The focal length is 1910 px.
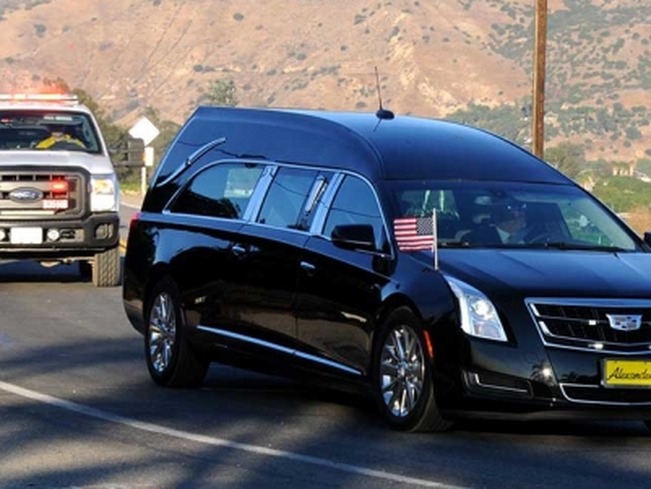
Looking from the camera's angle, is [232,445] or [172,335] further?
[172,335]

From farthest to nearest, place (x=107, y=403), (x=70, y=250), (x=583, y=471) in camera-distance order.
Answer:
(x=70, y=250), (x=107, y=403), (x=583, y=471)

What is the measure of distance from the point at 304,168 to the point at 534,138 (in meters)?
20.6

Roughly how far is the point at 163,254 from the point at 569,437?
3.73 meters

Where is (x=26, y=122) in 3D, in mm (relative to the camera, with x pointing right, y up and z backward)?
(-3617, 1474, -23099)

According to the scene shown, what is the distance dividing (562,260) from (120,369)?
4343 mm

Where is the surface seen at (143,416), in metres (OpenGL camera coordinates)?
(-1.13, -1.07, -11.82)

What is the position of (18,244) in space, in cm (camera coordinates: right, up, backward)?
(-351, 0, -2186)

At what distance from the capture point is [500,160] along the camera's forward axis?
493 inches

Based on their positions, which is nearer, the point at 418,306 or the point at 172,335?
the point at 418,306

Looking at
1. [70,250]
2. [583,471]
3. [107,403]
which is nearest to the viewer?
[583,471]

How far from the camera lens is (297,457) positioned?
1031cm

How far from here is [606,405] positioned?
34.8 ft

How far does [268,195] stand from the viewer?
12.8m

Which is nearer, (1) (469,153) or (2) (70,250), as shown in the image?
(1) (469,153)

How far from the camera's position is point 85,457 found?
10247mm

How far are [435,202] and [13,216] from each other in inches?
429

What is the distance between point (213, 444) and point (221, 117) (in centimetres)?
403

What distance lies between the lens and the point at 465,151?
12462 millimetres

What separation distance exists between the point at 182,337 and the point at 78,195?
9.18m

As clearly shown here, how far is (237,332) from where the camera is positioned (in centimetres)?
1262

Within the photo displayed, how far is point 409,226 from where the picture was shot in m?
11.4

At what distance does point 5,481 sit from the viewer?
952 centimetres
